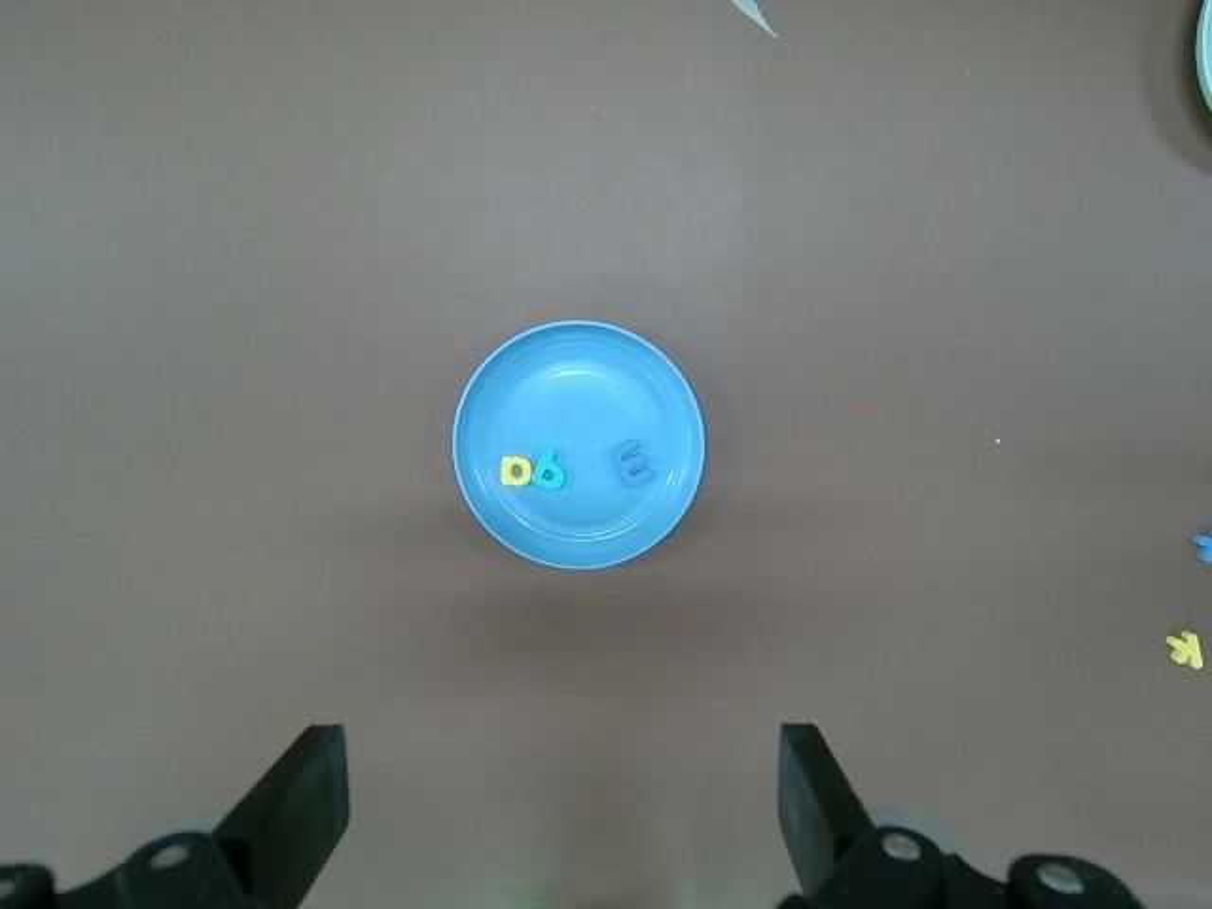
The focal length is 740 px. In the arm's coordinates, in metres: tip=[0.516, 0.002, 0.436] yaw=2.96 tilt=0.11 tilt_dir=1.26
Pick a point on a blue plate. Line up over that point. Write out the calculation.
Blue plate: pixel (578, 421)
Going straight down, the gripper lands at: (606, 433)
Offset right in the image ≈ -0.023 m
Offset up in the image ≈ 0.010 m
Image right, in the arm's axes = (cos(yaw), sin(yaw)) = (cos(2.96), sin(2.96)) = (-0.984, 0.181)
Image up, in the arm's axes = (-sin(yaw), cos(yaw)) = (-0.181, -0.984)
Move = offset right * image right + offset up * image up = -0.023 * (-0.984, 0.181) + 0.010 * (-0.181, -0.984) = (0.021, -0.014) m
Target = tip + move = (0.516, 0.002) + (0.021, -0.014) = (0.537, -0.012) m
Length of the move = sqrt(0.021^2 + (-0.014)^2) = 0.025 m
Lined up already (within 0.02 m)? 0.025 >= 0.02, so no
